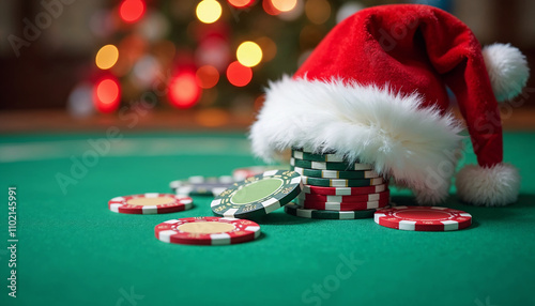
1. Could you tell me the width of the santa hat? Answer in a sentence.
The estimated width of the santa hat is 0.096 metres.
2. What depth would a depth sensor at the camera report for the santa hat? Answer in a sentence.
The z-distance from the camera to the santa hat is 0.342 metres.
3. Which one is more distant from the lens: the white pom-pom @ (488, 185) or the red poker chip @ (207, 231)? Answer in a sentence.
Between the red poker chip @ (207, 231) and the white pom-pom @ (488, 185), the one that lies farther from the camera is the white pom-pom.
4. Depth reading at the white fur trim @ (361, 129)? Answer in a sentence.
The depth of the white fur trim @ (361, 129) is 0.340 metres.
